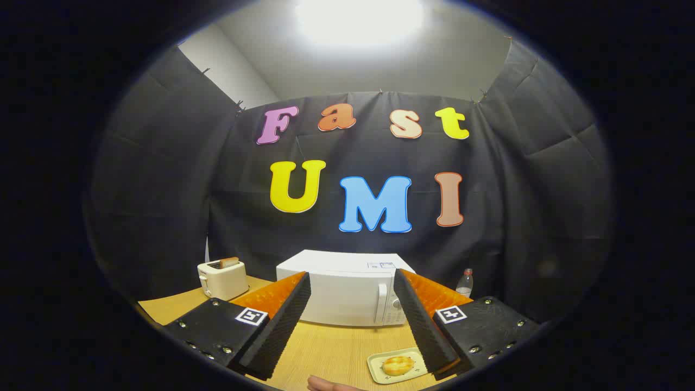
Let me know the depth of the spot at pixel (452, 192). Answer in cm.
76.8

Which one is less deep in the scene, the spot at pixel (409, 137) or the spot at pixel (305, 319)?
spot at pixel (305, 319)

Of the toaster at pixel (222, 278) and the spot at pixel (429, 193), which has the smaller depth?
toaster at pixel (222, 278)

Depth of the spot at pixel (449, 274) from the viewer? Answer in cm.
69.8

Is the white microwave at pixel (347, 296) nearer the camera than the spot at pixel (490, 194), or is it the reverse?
white microwave at pixel (347, 296)

